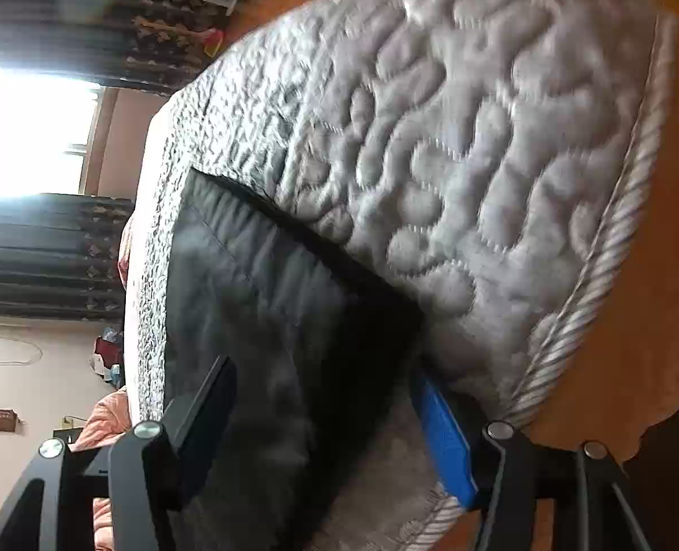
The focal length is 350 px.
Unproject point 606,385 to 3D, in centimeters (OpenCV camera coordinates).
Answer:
(8.1, 3.3, 7.8)

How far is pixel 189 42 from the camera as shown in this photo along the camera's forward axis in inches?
98.24

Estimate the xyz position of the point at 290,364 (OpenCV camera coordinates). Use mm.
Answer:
(-21, 38, 143)

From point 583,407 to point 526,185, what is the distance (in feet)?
0.238

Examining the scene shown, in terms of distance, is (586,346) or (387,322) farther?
(387,322)

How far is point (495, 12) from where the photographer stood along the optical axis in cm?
9.4

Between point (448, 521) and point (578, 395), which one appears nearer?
point (578, 395)

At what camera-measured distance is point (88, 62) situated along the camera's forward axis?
2.024m

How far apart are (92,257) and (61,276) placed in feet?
1.299

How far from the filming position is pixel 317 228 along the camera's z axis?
0.587 feet

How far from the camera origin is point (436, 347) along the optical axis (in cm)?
12.9

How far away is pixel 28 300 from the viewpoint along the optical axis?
7.831ft

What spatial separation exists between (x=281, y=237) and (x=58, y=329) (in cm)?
388.1

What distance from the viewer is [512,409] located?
10.2cm

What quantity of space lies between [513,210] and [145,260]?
76.2 cm

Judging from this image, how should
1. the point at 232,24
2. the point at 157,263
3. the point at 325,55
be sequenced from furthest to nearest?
the point at 232,24 → the point at 157,263 → the point at 325,55

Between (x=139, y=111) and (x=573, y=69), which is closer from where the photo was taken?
(x=573, y=69)

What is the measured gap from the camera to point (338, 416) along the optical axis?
134 mm

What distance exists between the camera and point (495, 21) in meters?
0.095

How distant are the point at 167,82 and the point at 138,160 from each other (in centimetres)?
78.6

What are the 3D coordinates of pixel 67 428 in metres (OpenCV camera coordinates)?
(-1.921, 1.097, 1.719)

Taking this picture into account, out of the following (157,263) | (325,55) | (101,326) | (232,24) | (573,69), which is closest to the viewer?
(573,69)

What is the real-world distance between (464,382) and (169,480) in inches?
4.02
